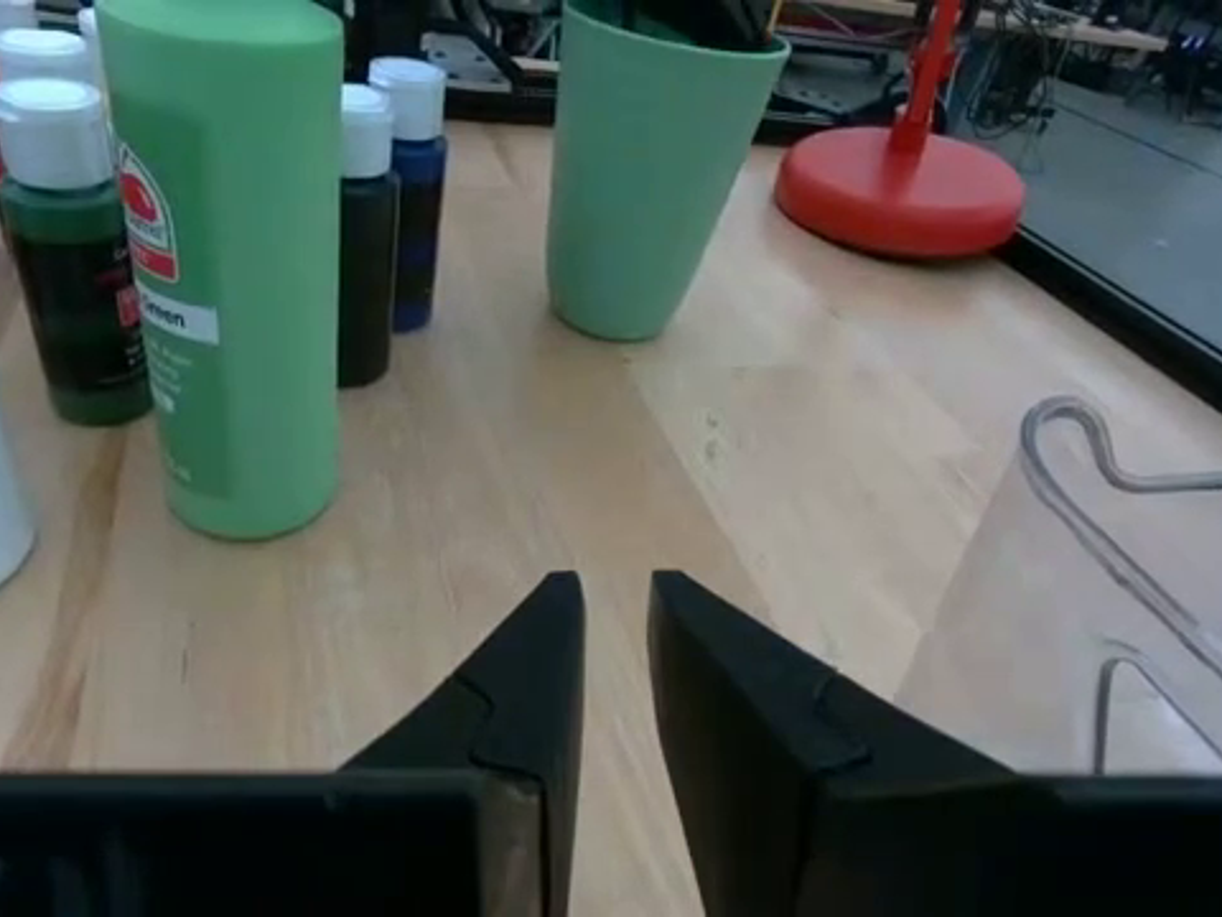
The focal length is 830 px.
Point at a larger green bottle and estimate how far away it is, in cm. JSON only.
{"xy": [217, 64], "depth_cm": 15.7}
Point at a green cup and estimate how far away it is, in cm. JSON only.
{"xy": [660, 100], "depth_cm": 28.2}
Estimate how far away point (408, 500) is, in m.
0.262
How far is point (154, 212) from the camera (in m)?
0.177
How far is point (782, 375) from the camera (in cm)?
36.2
